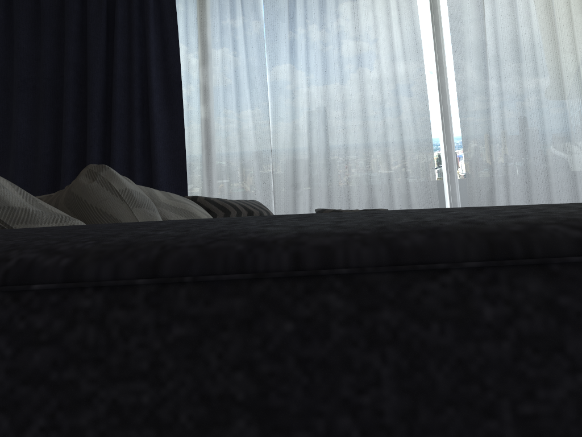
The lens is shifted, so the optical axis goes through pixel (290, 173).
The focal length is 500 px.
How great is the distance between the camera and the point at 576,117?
333 cm

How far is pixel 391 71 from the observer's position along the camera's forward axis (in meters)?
3.48

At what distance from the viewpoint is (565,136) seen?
3.26 m

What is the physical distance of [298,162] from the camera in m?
3.47

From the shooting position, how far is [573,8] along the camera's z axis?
3.42m

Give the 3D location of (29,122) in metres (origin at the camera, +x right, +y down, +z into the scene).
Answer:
(-1.90, -0.37, 3.66)

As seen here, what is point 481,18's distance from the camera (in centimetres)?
338

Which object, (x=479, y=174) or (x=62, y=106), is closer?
(x=479, y=174)

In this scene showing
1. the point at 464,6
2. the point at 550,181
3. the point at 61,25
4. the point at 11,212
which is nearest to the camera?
the point at 11,212

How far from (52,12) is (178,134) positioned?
135cm

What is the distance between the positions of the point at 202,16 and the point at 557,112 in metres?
2.54

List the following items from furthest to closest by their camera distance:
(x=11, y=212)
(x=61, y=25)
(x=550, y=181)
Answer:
(x=61, y=25)
(x=550, y=181)
(x=11, y=212)

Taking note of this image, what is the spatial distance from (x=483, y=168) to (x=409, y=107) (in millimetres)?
642

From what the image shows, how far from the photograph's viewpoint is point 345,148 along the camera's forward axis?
3.46 meters

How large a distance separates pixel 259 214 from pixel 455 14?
204 cm

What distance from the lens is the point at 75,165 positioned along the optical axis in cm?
359

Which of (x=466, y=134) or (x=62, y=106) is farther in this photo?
(x=62, y=106)

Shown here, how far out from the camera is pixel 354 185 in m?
3.46

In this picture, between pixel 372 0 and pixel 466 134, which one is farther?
pixel 372 0

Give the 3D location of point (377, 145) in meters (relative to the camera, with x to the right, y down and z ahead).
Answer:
(0.60, -0.19, 3.49)

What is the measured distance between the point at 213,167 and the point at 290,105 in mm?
690

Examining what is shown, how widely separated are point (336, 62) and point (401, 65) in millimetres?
458

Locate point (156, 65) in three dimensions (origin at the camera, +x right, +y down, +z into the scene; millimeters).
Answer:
(-968, -780, 3614)
